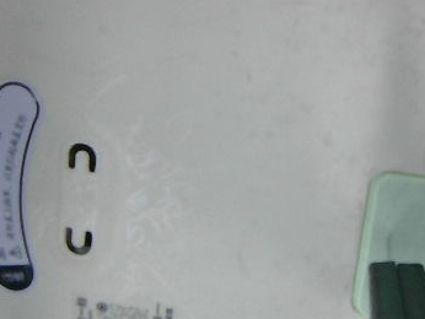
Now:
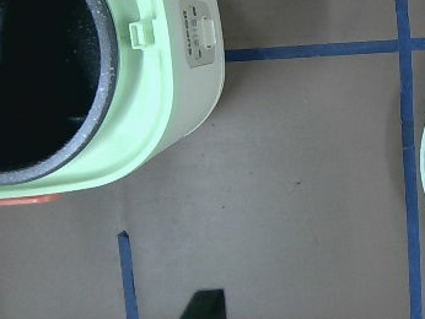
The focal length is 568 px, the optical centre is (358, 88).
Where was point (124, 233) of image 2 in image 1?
out of view
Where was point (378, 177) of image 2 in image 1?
out of view
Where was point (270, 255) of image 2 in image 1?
out of view
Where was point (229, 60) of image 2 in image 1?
out of view
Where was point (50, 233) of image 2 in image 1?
hidden
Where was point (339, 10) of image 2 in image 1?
out of view
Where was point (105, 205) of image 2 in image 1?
hidden
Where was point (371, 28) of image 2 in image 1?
out of view
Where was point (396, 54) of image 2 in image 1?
out of view
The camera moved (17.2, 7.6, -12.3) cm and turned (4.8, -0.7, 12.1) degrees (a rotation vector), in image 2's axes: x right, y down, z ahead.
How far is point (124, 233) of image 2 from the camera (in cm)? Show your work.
In image 1: out of view, so can't triangulate
Estimated depth ~ 48.4 cm
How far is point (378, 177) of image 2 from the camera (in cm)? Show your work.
In image 1: out of view, so can't triangulate
Estimated depth ~ 47.5 cm
